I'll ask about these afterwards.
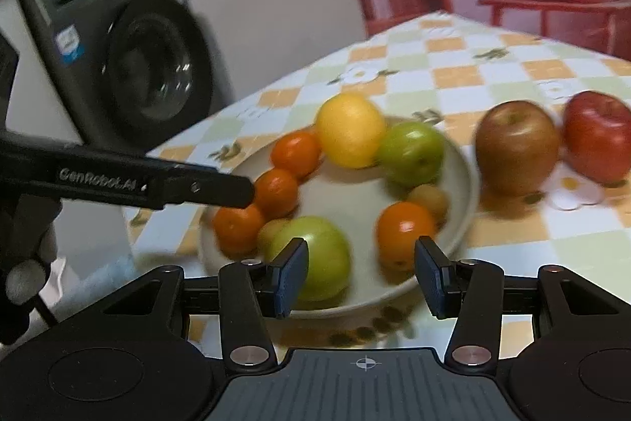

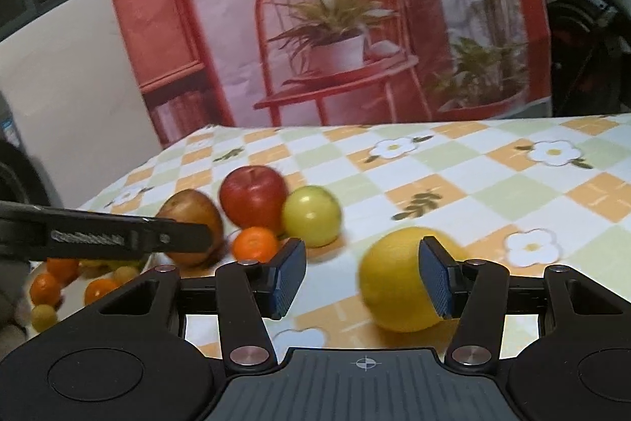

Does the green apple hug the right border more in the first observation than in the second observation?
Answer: yes
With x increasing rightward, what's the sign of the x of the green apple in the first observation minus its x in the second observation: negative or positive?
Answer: positive
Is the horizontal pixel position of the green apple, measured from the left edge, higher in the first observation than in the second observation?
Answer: yes
